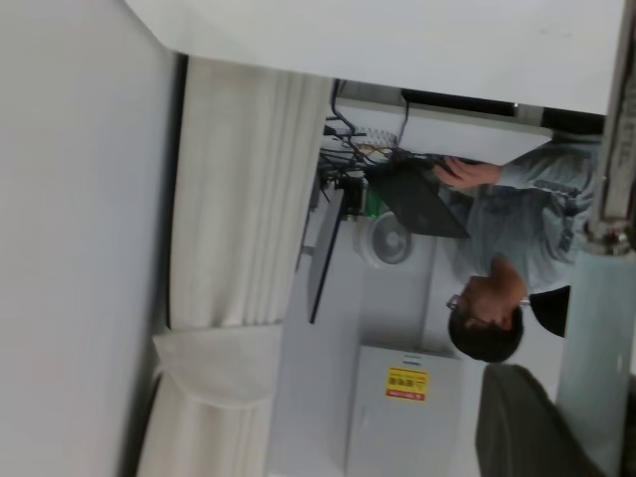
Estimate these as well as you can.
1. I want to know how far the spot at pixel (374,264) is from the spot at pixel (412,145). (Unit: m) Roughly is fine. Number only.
1.3
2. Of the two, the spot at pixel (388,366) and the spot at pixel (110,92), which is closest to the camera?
spot at pixel (110,92)
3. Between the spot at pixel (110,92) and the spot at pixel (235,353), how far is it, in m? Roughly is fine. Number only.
0.4
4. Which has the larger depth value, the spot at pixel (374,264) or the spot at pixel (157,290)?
spot at pixel (374,264)
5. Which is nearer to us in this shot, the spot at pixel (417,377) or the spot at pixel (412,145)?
spot at pixel (412,145)
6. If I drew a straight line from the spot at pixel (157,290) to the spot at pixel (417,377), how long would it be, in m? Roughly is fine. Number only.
2.0
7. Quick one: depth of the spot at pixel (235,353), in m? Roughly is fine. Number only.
0.8
